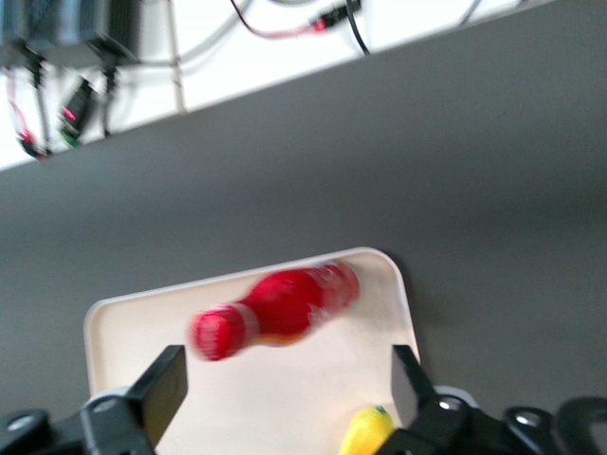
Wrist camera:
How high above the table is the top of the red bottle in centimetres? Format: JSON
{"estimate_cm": 20.5}
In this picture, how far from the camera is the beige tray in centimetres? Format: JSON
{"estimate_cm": 35.6}
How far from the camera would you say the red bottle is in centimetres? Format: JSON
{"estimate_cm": 21.3}
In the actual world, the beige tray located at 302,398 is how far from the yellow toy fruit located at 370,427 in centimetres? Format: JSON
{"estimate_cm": 7.5}
